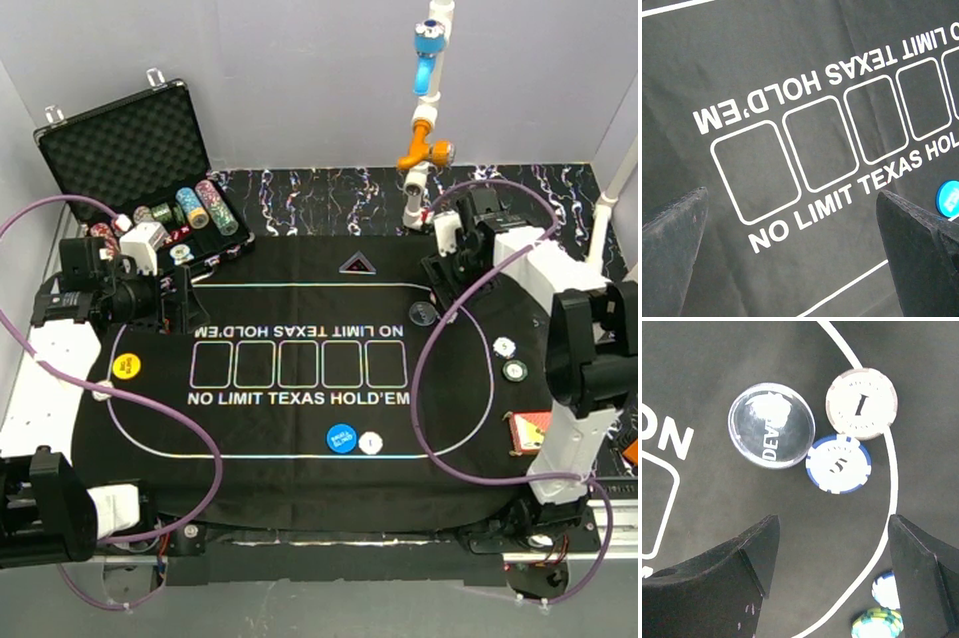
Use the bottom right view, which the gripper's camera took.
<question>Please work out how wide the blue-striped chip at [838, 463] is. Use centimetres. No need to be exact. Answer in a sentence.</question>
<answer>In reality, the blue-striped chip at [838, 463] is 4 centimetres wide.</answer>
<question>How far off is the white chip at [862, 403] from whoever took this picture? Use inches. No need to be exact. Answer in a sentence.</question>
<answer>Measured from the camera, the white chip at [862, 403] is 6 inches away.</answer>
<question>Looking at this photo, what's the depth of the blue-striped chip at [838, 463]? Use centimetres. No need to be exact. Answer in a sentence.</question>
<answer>The blue-striped chip at [838, 463] is at a depth of 18 centimetres.</answer>
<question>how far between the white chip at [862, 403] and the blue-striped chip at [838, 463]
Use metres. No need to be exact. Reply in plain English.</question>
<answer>Straight-line distance, the white chip at [862, 403] to the blue-striped chip at [838, 463]: 0.04 metres.</answer>
